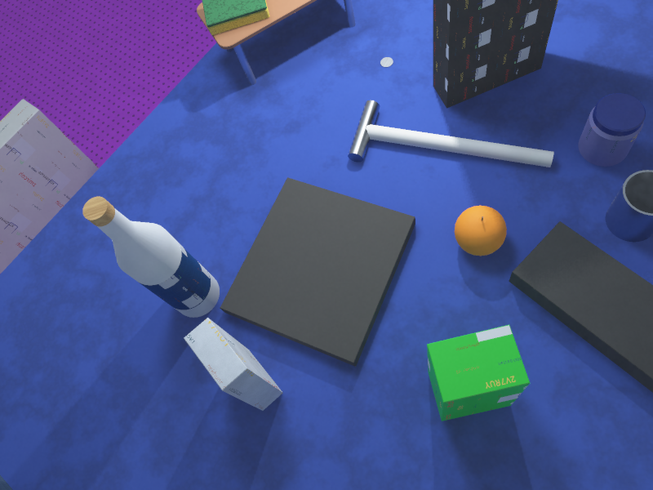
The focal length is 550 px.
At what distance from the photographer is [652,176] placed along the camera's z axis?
76.5cm

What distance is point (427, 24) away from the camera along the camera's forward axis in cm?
104.2

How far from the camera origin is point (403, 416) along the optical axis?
76.5cm

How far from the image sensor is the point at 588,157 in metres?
0.856

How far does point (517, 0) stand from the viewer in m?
0.794

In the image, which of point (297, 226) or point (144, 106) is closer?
point (297, 226)

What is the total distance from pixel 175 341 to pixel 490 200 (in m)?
0.542

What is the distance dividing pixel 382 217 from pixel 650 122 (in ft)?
1.486

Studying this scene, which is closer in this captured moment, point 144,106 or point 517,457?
point 517,457

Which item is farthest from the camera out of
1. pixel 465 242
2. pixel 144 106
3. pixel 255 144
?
pixel 144 106

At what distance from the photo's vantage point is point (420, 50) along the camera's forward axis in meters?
1.020

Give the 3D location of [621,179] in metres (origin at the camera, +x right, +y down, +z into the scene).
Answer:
(0.452, -0.101, 0.850)

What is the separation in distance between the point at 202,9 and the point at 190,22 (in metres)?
1.482

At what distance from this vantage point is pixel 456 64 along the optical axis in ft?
2.847

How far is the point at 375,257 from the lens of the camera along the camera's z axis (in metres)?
0.840

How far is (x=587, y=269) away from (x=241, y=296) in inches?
19.69

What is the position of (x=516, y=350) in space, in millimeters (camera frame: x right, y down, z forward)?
(209, 116, 611)

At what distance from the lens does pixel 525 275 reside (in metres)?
0.775

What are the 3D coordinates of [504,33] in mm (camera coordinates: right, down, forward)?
(270, -322, 844)

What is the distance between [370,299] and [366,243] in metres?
0.090

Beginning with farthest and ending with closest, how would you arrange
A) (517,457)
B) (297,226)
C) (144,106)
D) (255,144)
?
(144,106) → (255,144) → (297,226) → (517,457)

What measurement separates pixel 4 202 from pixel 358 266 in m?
1.340

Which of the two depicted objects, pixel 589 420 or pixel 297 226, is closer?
pixel 589 420
